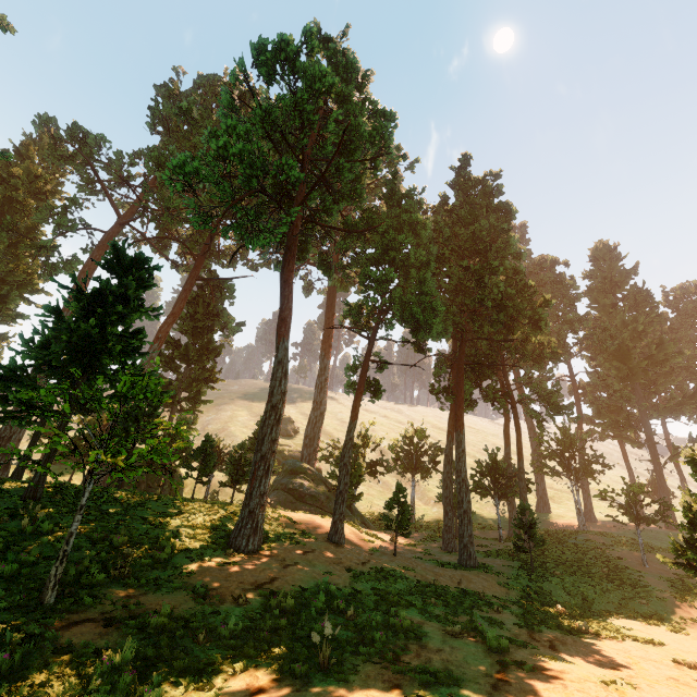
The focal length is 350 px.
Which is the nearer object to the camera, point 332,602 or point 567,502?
point 332,602

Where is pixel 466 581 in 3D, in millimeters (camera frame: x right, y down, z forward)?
(5780, 11373, 17047)

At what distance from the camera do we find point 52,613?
733 centimetres

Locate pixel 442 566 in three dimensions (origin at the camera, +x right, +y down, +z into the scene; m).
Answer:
(5.07, 11.75, 18.75)

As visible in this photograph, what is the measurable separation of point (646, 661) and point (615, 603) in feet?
30.2

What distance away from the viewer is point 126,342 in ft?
56.2

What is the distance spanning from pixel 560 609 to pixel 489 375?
16.0m

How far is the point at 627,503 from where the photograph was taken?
24359 mm

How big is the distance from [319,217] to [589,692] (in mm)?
23110

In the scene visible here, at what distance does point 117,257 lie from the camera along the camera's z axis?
16594 millimetres

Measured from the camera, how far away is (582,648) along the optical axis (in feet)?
34.7

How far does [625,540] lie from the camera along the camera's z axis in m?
27.4

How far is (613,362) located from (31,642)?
45433mm

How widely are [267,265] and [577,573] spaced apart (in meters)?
43.3

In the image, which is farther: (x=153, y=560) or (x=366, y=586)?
(x=366, y=586)

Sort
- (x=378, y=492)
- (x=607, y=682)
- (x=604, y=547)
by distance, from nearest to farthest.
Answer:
(x=607, y=682), (x=604, y=547), (x=378, y=492)

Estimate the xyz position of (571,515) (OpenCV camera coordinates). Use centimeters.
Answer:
(2351, 1764, 3678)

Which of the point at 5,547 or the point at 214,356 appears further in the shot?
the point at 214,356

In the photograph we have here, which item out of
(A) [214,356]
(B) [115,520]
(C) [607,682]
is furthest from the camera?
(A) [214,356]

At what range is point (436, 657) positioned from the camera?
7.71 m

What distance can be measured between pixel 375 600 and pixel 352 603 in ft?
4.16

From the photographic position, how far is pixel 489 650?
835cm

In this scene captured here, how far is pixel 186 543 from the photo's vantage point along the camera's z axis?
12438 millimetres
